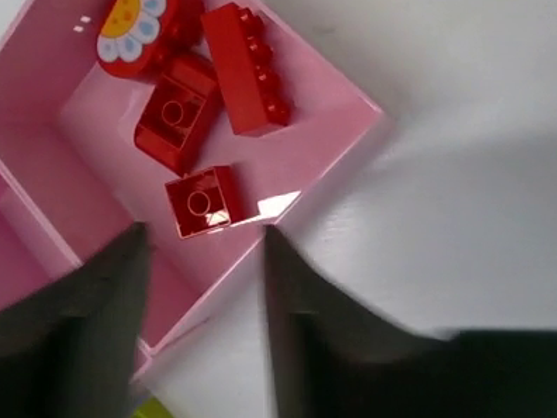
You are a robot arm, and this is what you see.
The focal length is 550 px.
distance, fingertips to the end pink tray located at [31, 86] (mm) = 203
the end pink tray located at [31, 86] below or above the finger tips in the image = above
